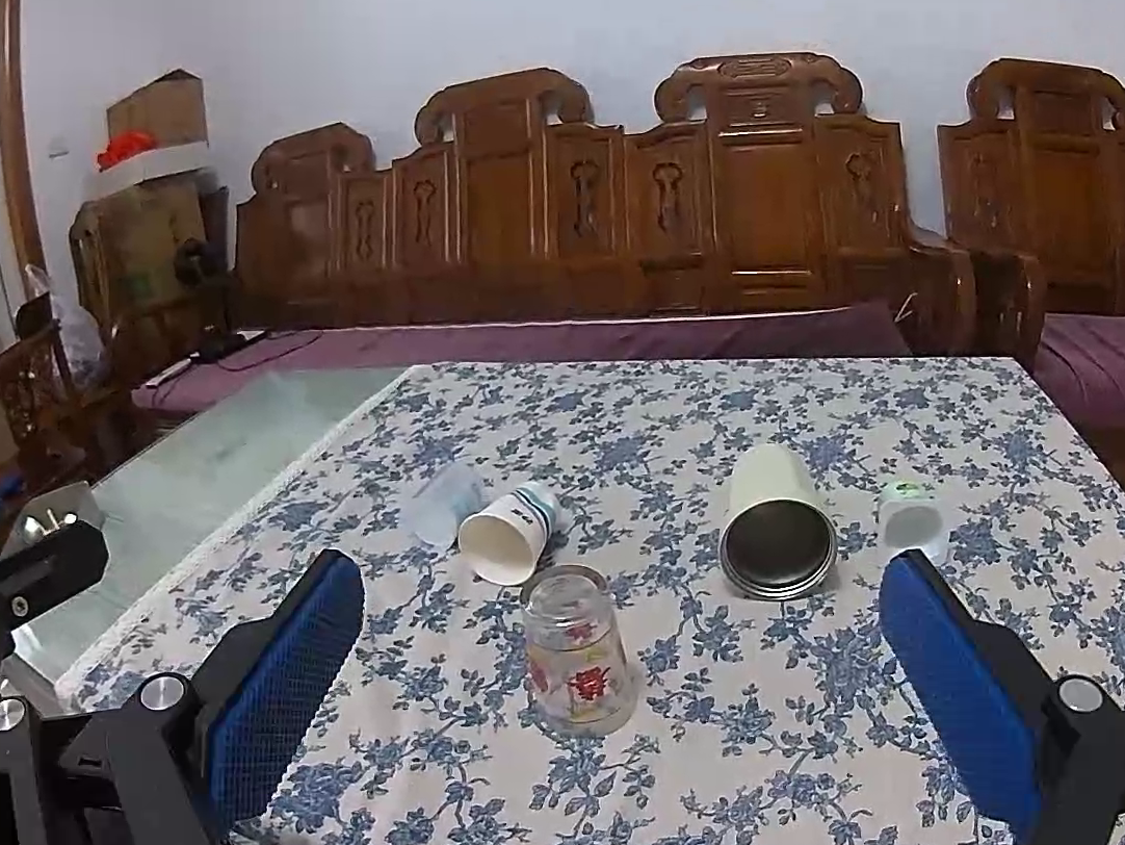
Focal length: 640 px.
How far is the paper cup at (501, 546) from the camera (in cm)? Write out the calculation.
Actual size ~ 9.0 cm
Opposite edges: (470, 567), (556, 510)
Apparent size = sqrt((556 - 470)**2 + (567 - 510)**2) = 103 px
Distance = focal length * actual size / apparent size = 640 * 9.0 / 103 = 55.9 cm
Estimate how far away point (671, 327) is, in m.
1.48
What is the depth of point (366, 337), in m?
1.69
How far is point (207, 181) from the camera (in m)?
1.95
